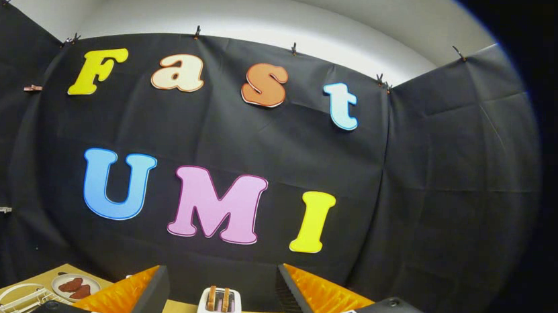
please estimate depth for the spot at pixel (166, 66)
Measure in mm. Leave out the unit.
828

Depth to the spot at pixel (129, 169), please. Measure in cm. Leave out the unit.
69.4

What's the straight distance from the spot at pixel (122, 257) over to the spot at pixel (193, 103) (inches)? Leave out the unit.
30.7

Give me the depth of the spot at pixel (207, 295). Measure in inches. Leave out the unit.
19.9

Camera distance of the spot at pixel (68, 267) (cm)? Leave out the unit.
47.4

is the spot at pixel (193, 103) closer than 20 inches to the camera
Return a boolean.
false

